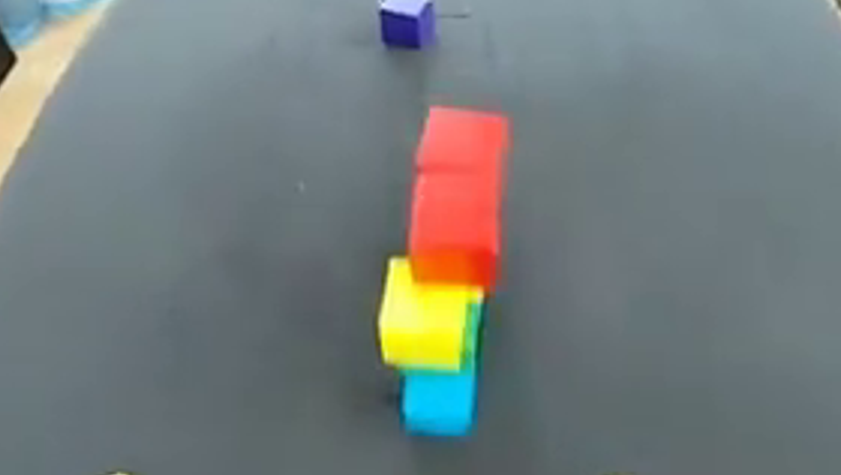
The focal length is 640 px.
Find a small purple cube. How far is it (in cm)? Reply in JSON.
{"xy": [403, 10], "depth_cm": 42.2}
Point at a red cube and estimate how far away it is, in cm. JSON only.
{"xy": [458, 205], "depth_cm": 22.2}
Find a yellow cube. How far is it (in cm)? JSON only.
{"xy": [425, 317], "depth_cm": 23.3}
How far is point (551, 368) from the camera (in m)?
0.306
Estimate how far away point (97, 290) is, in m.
0.359
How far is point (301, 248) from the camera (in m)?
0.360
